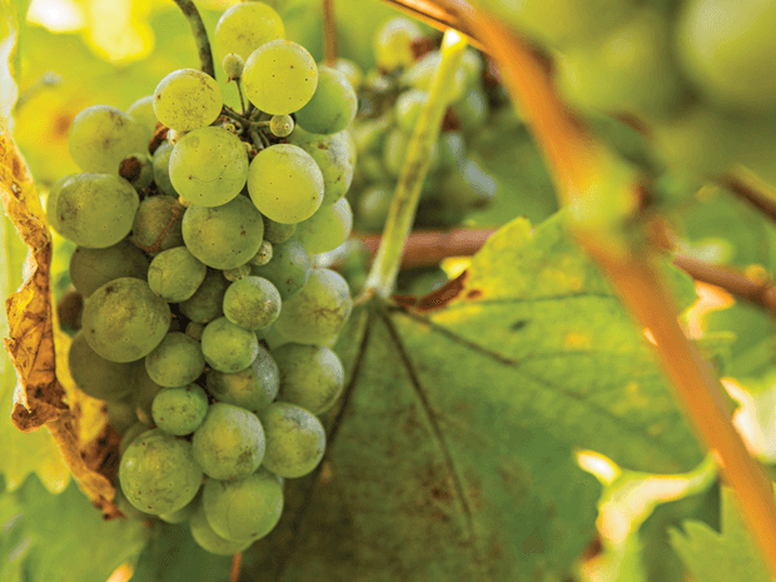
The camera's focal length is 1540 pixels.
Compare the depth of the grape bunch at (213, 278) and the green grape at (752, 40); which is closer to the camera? the green grape
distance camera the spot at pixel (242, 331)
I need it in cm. 25.7cm
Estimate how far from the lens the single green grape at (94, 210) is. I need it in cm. 25.4cm
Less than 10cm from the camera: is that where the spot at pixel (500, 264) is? no
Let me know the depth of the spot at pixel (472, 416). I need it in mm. 318mm
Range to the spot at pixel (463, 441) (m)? 0.316m
